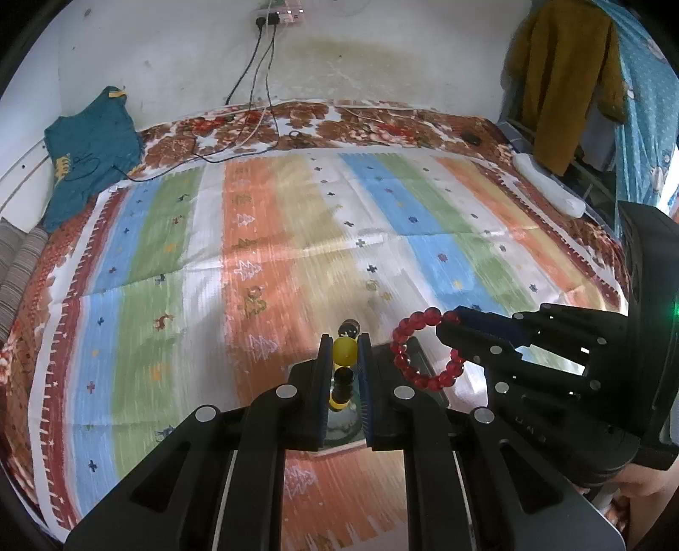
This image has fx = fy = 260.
The camera is separated from point (320, 95) by 84.6 centimeters.
The distance between the camera and point (543, 409) comes out to 7.9 centimeters.
Measured in 3D, the distance from point (480, 168) to point (543, 409) is 96.2 centimeters.
